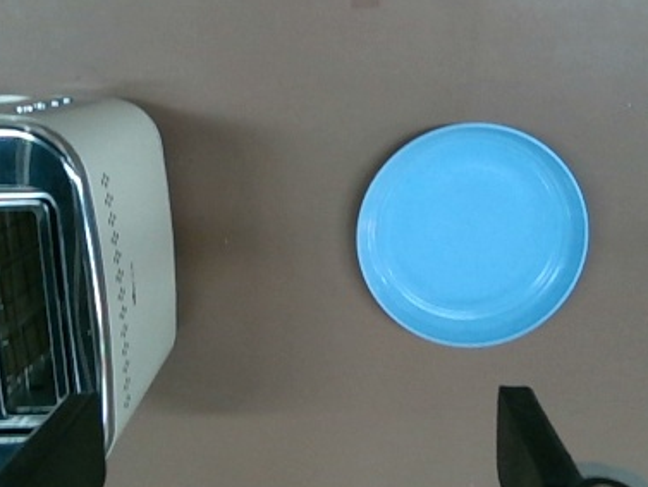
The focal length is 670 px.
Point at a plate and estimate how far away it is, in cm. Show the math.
Pixel: (473, 214)
Edge pixels: (358, 234), (586, 234)
Size in pixels = 586 - 358 = 228 px
True size ≈ 19.7 cm
Depth = focal length · true size / size in pixels = 670 · 19.7 / 228 = 57.9 cm
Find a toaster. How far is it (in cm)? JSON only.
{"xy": [11, 217], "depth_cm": 42.8}
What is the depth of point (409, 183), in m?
0.577
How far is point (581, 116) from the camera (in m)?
0.575
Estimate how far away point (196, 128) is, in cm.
57.9
